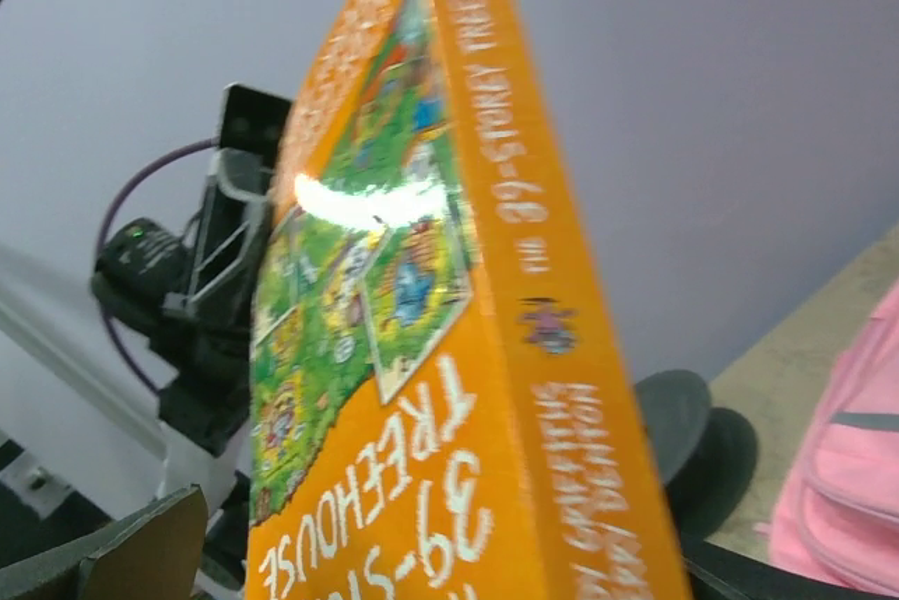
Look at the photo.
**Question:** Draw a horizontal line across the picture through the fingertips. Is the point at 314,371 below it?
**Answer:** no

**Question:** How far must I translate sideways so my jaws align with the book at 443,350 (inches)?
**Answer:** right: 0.5

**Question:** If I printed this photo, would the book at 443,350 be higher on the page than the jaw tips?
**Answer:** yes

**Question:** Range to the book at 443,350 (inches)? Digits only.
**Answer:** 4.6

